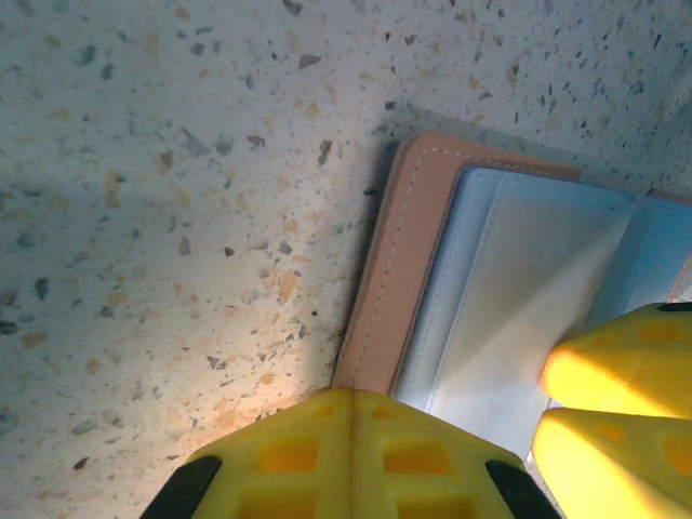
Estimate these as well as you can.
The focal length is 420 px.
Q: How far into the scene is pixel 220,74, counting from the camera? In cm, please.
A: approx. 5.9 cm
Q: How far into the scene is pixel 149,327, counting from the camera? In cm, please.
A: approx. 6.6 cm
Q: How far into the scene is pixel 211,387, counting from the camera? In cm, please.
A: approx. 7.6 cm
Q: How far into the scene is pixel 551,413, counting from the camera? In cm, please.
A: approx. 9.7 cm
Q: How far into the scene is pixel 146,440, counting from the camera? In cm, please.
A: approx. 7.3 cm
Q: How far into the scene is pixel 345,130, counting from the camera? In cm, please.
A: approx. 7.2 cm
